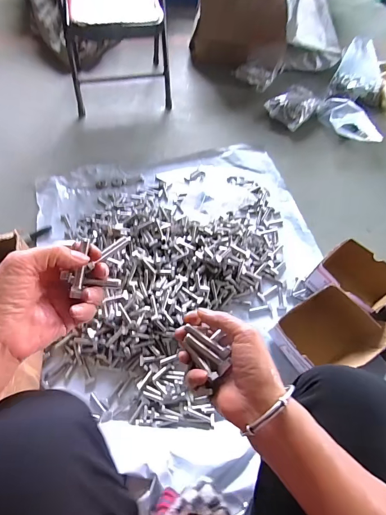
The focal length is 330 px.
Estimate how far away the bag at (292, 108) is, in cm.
110.9
